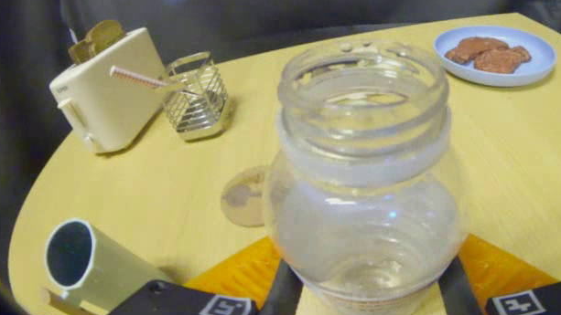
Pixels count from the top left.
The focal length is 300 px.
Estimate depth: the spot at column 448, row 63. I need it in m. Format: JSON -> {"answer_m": 0.337}
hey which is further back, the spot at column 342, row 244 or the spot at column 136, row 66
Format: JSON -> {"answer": "spot at column 136, row 66"}
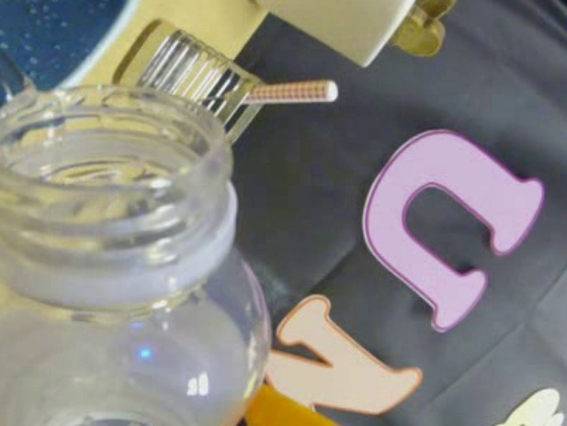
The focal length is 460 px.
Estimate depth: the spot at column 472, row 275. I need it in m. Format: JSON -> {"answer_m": 0.843}
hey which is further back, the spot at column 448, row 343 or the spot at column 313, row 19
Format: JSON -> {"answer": "spot at column 448, row 343"}
